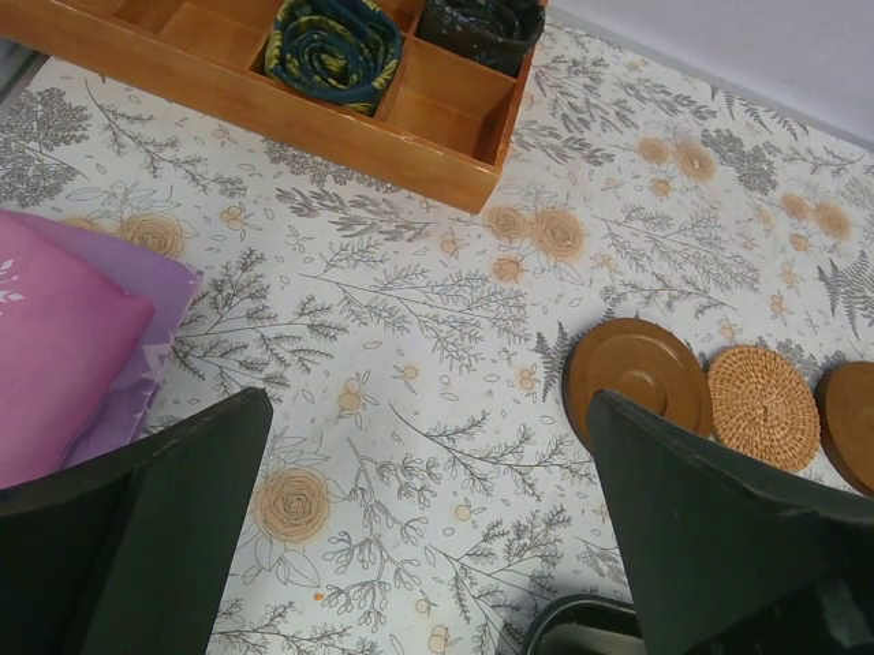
The left-right offset of the bare woven coaster at (766, 416) with respect to the end effector is 9 inches to the right.
I need to move sideways to line up with the wooden coaster at (632, 358), and the move is 5 inches to the right.
The approach-axis offset between the TCP and the bare woven coaster at (766, 416) is 5 inches.
